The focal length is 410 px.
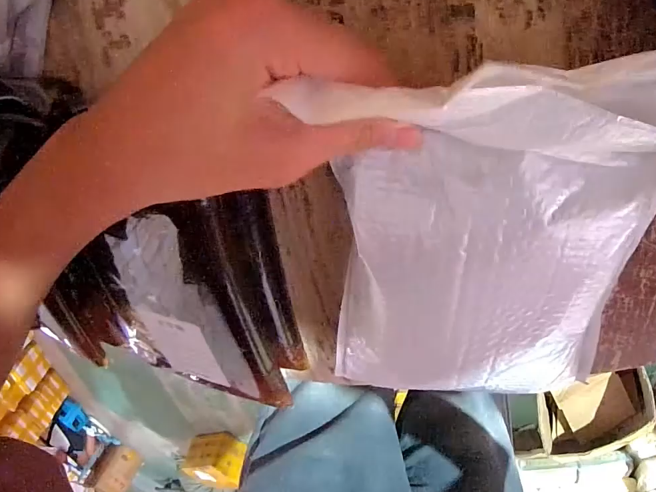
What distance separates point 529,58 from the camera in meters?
0.162

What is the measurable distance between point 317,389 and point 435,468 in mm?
186

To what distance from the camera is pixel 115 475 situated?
233.4 centimetres

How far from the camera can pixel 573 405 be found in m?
1.156

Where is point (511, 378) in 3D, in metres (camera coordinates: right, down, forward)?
(0.107, 0.083, 0.222)

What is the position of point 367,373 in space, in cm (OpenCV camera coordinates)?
(2.5, 9.0, 27.7)

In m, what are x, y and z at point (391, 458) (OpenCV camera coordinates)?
(0.068, 0.260, 0.448)

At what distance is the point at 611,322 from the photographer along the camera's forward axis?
23.7cm

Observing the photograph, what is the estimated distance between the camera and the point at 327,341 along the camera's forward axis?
296 mm

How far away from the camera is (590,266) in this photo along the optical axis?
159mm

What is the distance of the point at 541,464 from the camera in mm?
1302

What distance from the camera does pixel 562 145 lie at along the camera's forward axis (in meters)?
0.150

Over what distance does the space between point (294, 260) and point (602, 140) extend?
7.37 inches

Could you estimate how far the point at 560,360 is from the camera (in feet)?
0.687

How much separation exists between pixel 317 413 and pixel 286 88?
0.454 m

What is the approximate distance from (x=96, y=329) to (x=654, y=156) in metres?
0.366
